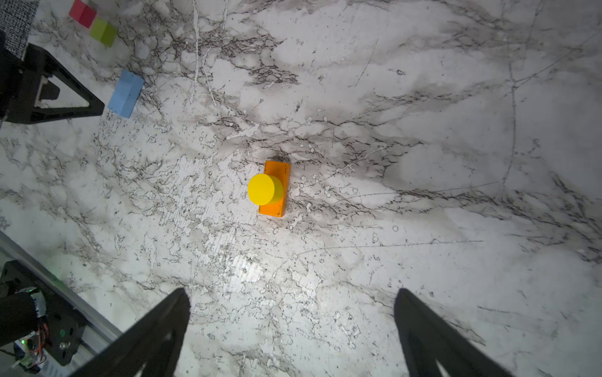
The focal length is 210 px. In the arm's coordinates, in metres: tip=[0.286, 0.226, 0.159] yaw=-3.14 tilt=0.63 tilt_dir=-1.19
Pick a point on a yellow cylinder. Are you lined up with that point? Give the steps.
Yellow cylinder: at (264, 188)
Spot straight below the gripper: (324, 244)
Gap right in the picture: about -0.053 m
Gap up in the picture: about 0.056 m
Picture right, in the arm's axes = (cos(yaw), sin(yaw)) = (cos(-3.14), sin(-3.14)) = (-1.000, -0.002)
Picture up, in the arm's axes = (-sin(yaw), cos(yaw)) = (0.002, -1.000)
Move = gap right * picture right + gap up * picture up = -0.053 * (-1.000, -0.002) + 0.056 * (0.002, -1.000) = (0.053, -0.056) m
New position = tip + move = (0.286, 0.226) + (0.053, -0.056) = (0.339, 0.170) m
Length of the move = sqrt(0.053^2 + (-0.056)^2) = 0.077 m
Lined up (within 0.02 m)? 0.077 >= 0.02, so no
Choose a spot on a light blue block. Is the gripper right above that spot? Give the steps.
Light blue block: at (125, 93)
Spot straight below the gripper: (324, 244)
Gap right in the picture: about -0.282 m
Gap up in the picture: about 0.191 m
Picture right, in the arm's axes = (cos(yaw), sin(yaw)) = (cos(-3.14), sin(-3.14)) = (-1.000, -0.002)
Picture up, in the arm's axes = (-sin(yaw), cos(yaw)) = (0.002, -1.000)
Move = gap right * picture right + gap up * picture up = -0.282 * (-1.000, -0.002) + 0.191 * (0.002, -1.000) = (0.282, -0.190) m
New position = tip + move = (0.286, 0.226) + (0.282, -0.190) = (0.568, 0.036) m
Length of the move = sqrt(0.282^2 + (-0.190)^2) = 0.340 m
Lined up (within 0.02 m)? 0.340 >= 0.02, so no
